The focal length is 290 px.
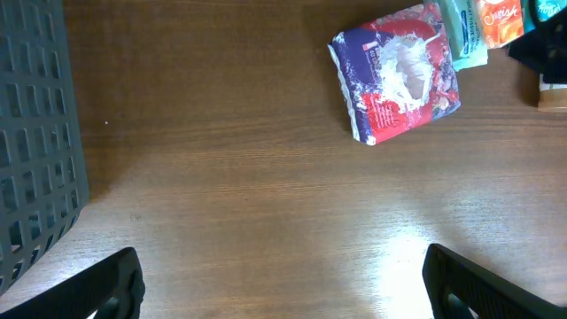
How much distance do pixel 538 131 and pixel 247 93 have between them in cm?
42.2

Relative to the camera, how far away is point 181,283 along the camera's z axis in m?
0.404

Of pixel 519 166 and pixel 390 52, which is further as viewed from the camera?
pixel 519 166

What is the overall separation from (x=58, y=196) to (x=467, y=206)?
52.6cm

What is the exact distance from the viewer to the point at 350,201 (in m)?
0.406

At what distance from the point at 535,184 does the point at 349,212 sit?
291 mm

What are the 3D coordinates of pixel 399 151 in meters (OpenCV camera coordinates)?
(0.159, -0.013, 0.400)

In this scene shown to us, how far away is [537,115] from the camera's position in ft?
1.345

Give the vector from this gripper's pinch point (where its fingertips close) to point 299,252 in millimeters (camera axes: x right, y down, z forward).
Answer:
(23, 98, 318)

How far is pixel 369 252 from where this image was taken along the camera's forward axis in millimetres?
424

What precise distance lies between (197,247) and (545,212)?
0.528 meters

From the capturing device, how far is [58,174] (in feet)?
0.989

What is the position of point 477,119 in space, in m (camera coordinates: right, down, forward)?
(0.271, -0.058, 0.402)

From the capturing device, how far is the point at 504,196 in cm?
42.9

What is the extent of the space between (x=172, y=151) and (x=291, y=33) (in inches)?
8.42

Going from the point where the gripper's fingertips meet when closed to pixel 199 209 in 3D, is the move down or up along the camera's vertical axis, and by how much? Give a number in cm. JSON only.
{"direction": "down", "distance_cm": 3.3}

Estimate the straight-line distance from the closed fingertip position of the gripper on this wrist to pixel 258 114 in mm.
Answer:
294

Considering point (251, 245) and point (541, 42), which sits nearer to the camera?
point (541, 42)

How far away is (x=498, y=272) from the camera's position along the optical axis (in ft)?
1.485

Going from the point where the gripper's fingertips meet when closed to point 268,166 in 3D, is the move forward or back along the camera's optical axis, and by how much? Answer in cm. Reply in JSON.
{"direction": "forward", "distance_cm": 29.1}

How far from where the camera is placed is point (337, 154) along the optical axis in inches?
15.43

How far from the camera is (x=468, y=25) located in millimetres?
347

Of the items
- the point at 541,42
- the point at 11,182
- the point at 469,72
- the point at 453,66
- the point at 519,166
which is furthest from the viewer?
the point at 519,166

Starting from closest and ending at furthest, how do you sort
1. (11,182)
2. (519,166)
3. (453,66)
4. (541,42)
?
(11,182) < (541,42) < (453,66) < (519,166)

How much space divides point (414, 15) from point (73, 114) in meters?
0.416

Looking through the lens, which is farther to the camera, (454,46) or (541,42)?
(454,46)

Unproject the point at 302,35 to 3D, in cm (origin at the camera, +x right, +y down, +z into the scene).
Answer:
(2.2, -15.6, 36.0)
